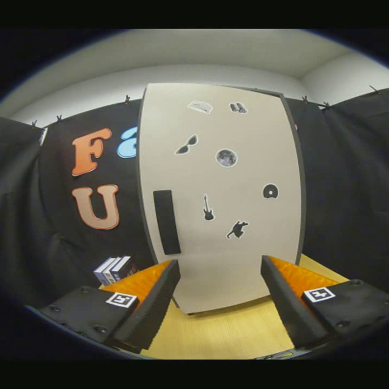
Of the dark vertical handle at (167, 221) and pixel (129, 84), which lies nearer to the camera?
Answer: dark vertical handle at (167, 221)
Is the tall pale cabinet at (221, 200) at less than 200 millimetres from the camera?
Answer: Nope.
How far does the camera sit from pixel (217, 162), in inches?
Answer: 14.1
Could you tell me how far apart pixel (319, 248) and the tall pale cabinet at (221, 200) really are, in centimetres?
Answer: 106.9
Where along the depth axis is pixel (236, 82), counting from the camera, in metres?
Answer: 1.212
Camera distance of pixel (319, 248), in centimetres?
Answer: 94.3
